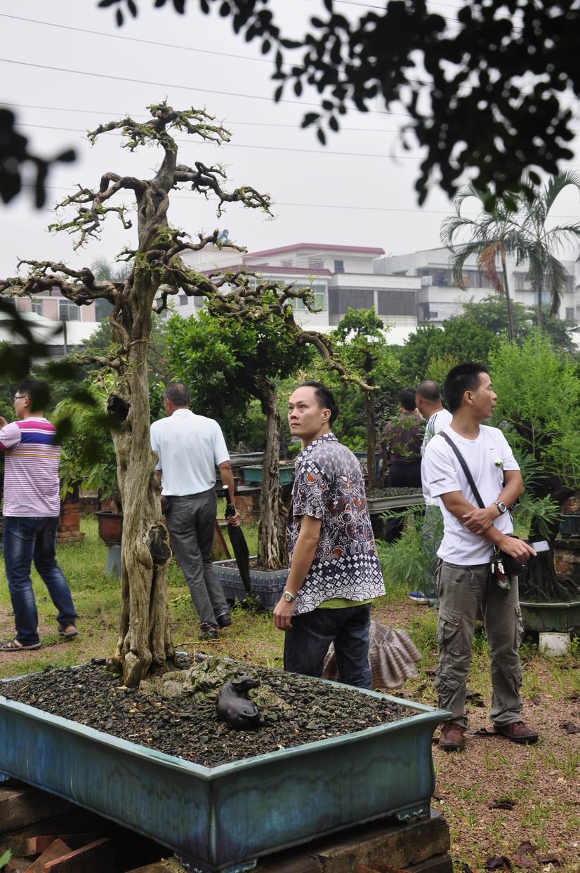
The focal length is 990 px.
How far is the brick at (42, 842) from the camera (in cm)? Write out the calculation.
Edge pixels: (7, 838), (100, 837)
Real span ~ 33.5 cm
Span in the image = sqrt((100 - 7)**2 + (838 - 837)**2) = 93 px
Distance from the camera = focal length * real span / span in the image = 990 * 33.5 / 93 = 356.6 cm
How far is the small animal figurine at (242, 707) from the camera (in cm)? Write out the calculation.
Edge pixels: (241, 676), (241, 730)
Real span ~ 18.9 cm
Span in the image = 730 - 676 = 54 px
Distance from the camera = focal length * real span / span in the image = 990 * 18.9 / 54 = 346.5 cm
